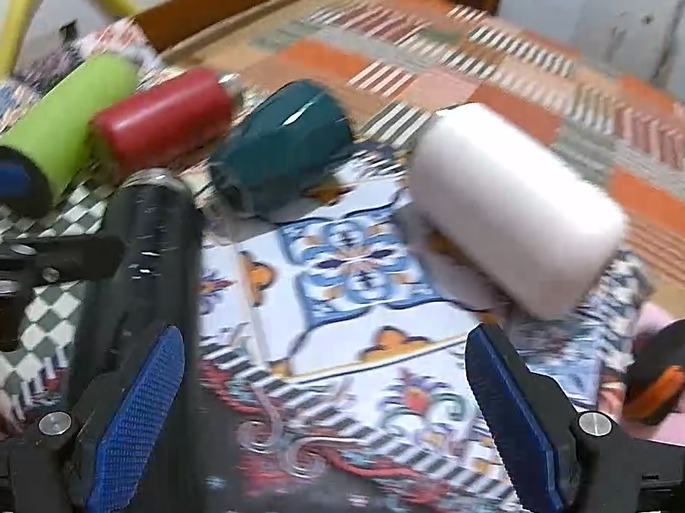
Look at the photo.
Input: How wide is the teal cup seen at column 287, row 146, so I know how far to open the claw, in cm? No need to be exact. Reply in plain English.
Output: The real width of the teal cup seen at column 287, row 146 is roughly 6 cm.
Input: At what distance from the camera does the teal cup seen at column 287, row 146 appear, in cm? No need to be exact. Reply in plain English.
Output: The teal cup seen at column 287, row 146 sits 29 cm from the camera.
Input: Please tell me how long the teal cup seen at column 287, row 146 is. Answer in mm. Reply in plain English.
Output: In real life, the teal cup seen at column 287, row 146 is about 98 mm long.
